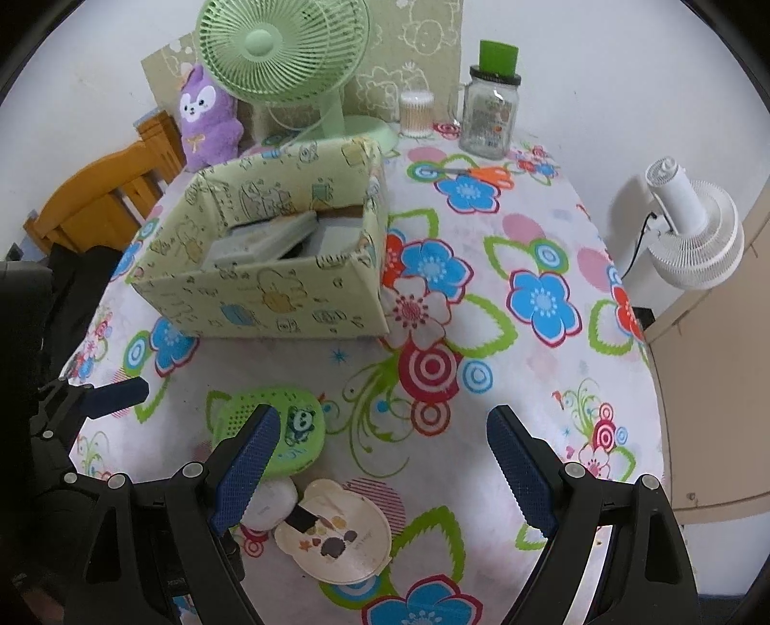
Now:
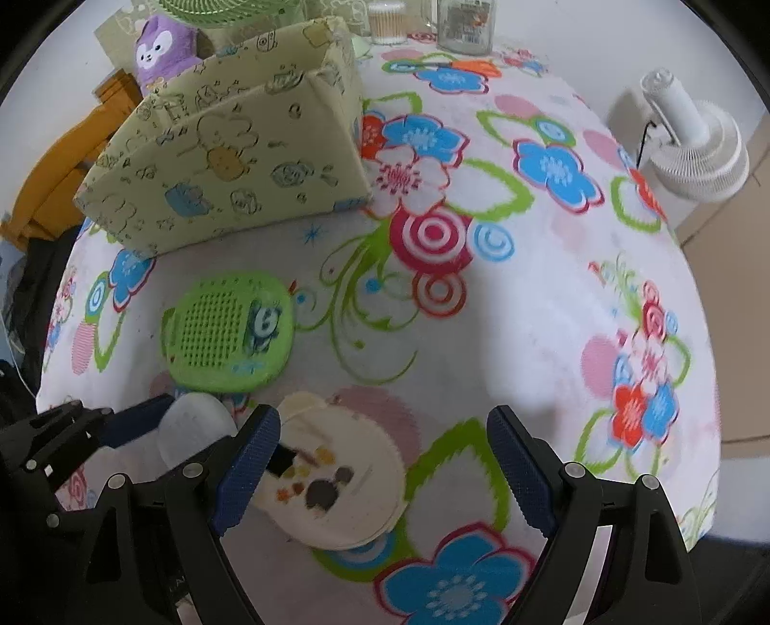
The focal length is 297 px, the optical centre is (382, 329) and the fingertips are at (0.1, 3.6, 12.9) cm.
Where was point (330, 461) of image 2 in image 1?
[341, 526]
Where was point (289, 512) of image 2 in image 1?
[308, 557]
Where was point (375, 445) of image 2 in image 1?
[373, 518]
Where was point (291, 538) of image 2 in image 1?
[306, 574]
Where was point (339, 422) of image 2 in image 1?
[350, 501]
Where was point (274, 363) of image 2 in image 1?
[310, 453]
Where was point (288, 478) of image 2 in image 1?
[310, 534]
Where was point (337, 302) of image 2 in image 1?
[355, 415]
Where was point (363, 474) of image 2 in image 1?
[363, 537]
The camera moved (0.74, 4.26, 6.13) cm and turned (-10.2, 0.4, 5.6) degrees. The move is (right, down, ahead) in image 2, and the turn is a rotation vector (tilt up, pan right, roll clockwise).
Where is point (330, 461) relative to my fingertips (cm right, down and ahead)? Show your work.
Match in image 1: (341, 526)
Lens distortion: large, but it has little effect on this depth
With the camera's turn undone = (341, 526) rotated by (10.2, -0.4, -5.6) degrees = (358, 460)
Parallax in x = 358 - 330 = 28 px
Pixels from centre = 358 - 382 = -24 px
Depth = (focal length × move right - pixels from centre × move ahead) / parallax = (297 × 0.74 - (-24) × 6.13) / 28 = (219.78 - (-147.12)) / 28 = 366.9 / 28 = 13.1 cm
Right of the camera ≈ -2.5 cm
Down from the camera ≈ 6.3 cm
From the fingertips = (right, down, depth) - fingertips = (-2.5, 6.3, 13.1) - (0.1, 3.6, 12.9) = (-2.6, 2.7, 0.2) cm
Between the fingers? no
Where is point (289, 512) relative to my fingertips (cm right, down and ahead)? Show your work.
Match in image 1: (308, 557)
Lens distortion: large, but it has little effect on this depth
With the camera's turn undone = (308, 557) rotated by (10.2, -0.4, -5.6) degrees = (332, 488)
Parallax in x = 332 - 289 = 43 px
Pixels from centre = 332 - 382 = -50 px
Depth = (focal length × move right - pixels from centre × move ahead) / parallax = (297 × 0.74 - (-50) × 6.13) / 43 = (219.78 - (-306.5)) / 43 = 526.28 / 43 = 12.2 cm
Right of the camera ≈ -4.6 cm
Down from the camera ≈ 9.1 cm
From the fingertips = (right, down, depth) - fingertips = (-4.6, 9.1, 12.2) - (0.1, 3.6, 12.9) = (-4.7, 5.5, -0.7) cm
Between the fingers? no
